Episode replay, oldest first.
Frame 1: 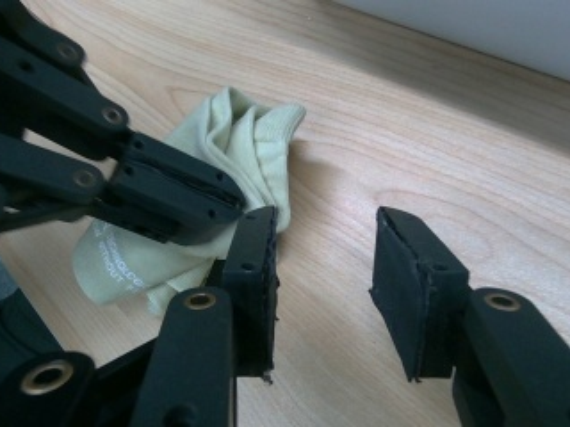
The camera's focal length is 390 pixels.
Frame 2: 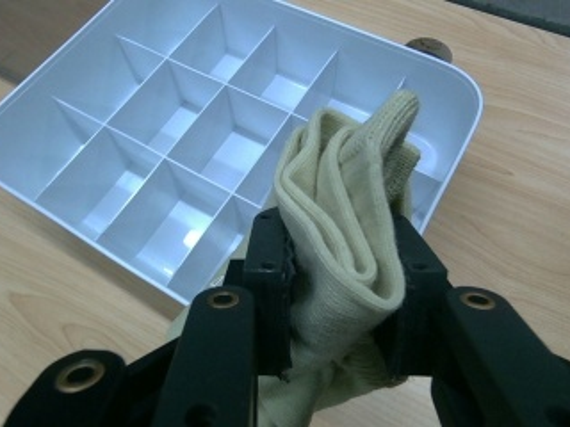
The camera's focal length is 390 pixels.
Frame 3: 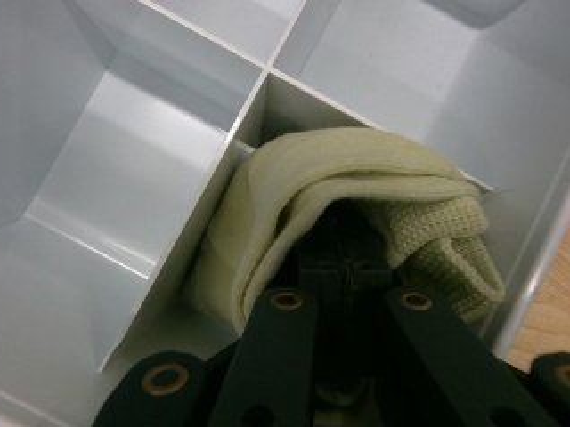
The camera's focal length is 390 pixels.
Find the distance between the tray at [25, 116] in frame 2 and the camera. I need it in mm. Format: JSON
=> {"value_mm": 306}
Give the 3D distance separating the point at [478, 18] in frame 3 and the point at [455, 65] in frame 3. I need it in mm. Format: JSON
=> {"value_mm": 19}
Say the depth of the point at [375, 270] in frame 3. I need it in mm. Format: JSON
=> {"value_mm": 72}
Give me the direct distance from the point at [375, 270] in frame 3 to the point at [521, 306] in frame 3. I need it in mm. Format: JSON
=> {"value_mm": 25}
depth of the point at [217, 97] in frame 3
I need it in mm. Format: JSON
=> {"value_mm": 127}
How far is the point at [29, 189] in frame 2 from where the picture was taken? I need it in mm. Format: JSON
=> {"value_mm": 323}
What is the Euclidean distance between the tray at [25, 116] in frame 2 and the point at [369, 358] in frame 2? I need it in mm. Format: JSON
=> {"value_mm": 330}
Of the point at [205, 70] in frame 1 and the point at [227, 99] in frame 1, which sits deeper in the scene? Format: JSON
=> {"value": "point at [205, 70] in frame 1"}
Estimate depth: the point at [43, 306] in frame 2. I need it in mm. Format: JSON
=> {"value_mm": 304}
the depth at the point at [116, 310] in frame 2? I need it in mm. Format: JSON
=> {"value_mm": 298}
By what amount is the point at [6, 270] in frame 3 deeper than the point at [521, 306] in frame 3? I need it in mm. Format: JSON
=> {"value_mm": 43}
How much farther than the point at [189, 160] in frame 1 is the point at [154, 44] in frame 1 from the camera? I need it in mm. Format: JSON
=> {"value_mm": 110}
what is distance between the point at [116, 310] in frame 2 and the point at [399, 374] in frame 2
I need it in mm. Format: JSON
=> {"value_mm": 270}
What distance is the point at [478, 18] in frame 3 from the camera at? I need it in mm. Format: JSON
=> {"value_mm": 143}
